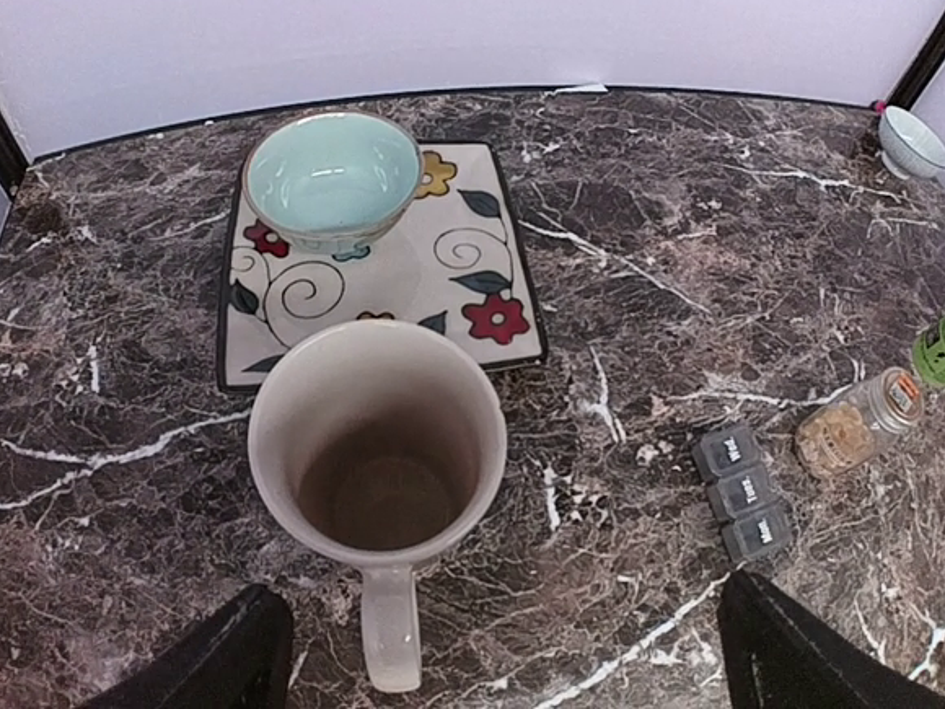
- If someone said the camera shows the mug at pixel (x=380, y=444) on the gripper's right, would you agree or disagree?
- Disagree.
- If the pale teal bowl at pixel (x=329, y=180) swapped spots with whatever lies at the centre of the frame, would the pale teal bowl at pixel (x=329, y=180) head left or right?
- Right.
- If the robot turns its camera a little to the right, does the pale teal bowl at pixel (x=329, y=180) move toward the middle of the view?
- No.
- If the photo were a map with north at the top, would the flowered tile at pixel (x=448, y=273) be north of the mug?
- Yes.
